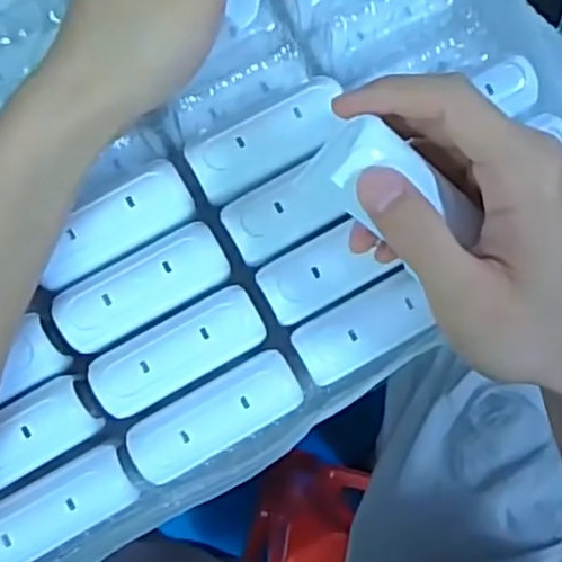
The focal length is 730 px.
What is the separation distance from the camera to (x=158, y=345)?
1.032ft

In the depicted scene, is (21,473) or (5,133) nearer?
(5,133)

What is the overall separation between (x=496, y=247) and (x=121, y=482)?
18.2 centimetres

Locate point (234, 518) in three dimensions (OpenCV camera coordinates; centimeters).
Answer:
(-8.2, 42.8, 130.6)

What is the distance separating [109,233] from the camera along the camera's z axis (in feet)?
1.06

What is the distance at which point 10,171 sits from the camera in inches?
10.86

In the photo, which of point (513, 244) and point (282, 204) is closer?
point (513, 244)

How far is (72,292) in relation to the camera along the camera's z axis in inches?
12.51

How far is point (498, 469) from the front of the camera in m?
0.62

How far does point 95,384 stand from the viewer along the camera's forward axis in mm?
314

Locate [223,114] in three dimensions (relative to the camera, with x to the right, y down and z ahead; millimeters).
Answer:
(-28, -81, 367)

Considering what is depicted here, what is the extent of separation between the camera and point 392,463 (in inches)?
26.52

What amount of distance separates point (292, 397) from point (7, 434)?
0.12m

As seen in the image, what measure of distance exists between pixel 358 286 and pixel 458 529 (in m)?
0.36

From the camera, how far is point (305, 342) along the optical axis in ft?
1.04

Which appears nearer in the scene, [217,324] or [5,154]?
[5,154]

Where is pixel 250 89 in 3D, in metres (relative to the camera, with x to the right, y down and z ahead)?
(-0.014, -0.094, 0.368)

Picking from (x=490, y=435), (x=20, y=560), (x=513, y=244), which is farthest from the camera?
(x=490, y=435)

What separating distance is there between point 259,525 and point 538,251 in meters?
0.86

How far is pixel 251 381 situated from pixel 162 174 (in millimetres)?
98

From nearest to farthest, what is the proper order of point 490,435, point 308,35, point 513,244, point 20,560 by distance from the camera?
point 513,244, point 20,560, point 308,35, point 490,435

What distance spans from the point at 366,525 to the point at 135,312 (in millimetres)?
414

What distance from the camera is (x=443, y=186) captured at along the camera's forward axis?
27.5 cm
